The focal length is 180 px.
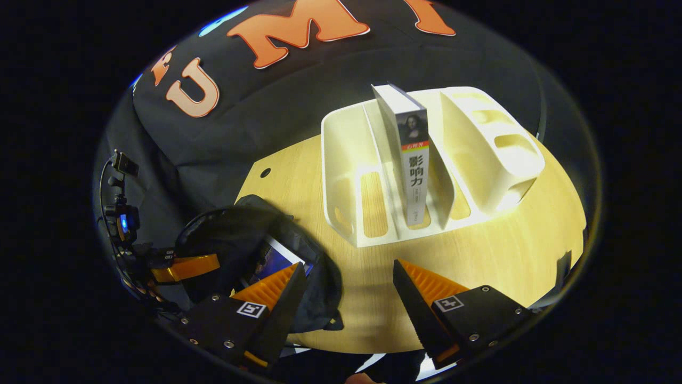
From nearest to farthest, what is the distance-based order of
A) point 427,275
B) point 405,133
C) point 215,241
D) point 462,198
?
point 427,275
point 405,133
point 215,241
point 462,198

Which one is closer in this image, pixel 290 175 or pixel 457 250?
pixel 457 250

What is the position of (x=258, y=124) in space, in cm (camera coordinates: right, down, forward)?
(-31.2, -30.7, 53.4)

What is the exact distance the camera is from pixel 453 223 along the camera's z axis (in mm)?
245

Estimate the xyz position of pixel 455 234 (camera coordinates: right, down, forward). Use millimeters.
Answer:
(188, 71, 233)

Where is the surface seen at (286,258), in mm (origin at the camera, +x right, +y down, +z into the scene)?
(-102, 131, 289)

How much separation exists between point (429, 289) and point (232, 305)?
11.9 centimetres

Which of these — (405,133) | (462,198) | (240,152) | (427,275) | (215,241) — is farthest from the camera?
(240,152)

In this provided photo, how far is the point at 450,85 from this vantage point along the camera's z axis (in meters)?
0.363

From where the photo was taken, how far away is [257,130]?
55.9 centimetres

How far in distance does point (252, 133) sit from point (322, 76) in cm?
36.9

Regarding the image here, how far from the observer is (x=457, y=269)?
0.197m

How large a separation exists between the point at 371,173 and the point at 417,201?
200 mm

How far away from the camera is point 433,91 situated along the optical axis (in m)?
0.229

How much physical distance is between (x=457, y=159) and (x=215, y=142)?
2.852 feet

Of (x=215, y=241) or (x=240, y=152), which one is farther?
(x=240, y=152)

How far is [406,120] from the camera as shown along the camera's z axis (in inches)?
4.63

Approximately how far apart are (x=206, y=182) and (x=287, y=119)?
0.626 meters

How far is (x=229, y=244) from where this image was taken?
0.742ft

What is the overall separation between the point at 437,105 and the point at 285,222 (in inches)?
16.50

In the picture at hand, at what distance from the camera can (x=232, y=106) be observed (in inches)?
17.15

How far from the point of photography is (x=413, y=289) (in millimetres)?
90

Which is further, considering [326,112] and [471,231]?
[326,112]
